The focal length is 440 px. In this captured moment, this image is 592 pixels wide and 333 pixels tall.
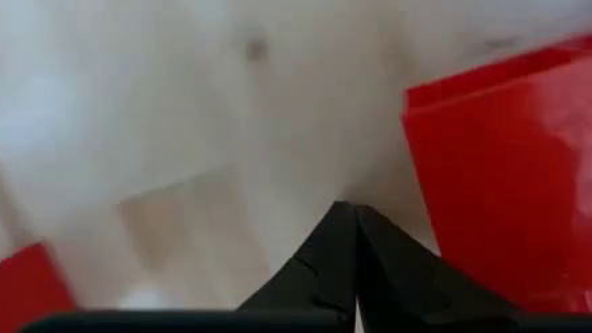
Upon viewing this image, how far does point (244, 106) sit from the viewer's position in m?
0.106

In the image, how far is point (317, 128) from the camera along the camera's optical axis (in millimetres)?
104

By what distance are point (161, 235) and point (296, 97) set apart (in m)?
0.055

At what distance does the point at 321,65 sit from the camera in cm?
9.9

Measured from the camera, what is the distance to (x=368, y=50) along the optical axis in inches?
3.77

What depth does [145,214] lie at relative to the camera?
4.79 inches

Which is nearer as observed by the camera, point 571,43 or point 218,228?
point 571,43

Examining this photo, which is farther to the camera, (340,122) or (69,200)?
(69,200)

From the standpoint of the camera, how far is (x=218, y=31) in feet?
0.337

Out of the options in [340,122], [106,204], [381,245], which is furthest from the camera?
[106,204]

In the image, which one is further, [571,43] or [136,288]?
[136,288]

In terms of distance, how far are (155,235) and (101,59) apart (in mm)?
49

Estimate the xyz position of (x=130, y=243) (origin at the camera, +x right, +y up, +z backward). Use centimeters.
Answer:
(-4.6, -2.2, -12.6)

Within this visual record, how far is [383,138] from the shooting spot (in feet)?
0.330

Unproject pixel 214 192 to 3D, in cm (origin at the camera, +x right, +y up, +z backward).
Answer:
(-2.1, -0.7, -11.5)

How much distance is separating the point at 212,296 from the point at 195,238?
0.018 metres

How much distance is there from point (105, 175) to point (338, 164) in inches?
2.53

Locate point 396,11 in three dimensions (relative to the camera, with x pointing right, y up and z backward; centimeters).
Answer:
(2.2, 3.4, -9.2)

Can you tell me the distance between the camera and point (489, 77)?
9.1cm

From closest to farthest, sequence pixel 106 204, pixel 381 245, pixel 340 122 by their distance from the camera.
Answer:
1. pixel 381 245
2. pixel 340 122
3. pixel 106 204

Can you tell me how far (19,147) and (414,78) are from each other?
10.9 cm

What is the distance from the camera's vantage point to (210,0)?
0.101m

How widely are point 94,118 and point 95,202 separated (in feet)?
0.078
